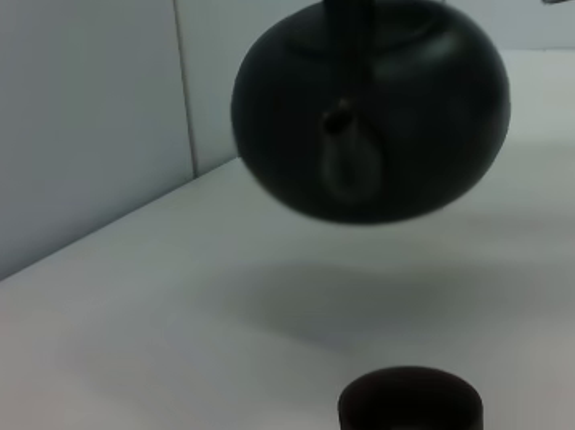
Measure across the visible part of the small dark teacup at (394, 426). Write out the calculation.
Physical span ≈ 4.9 cm
Edges: (341, 426), (482, 426)
Span in the image = 482 − 341 = 141 px
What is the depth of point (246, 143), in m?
0.434
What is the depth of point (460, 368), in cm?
42.6
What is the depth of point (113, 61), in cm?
63.5
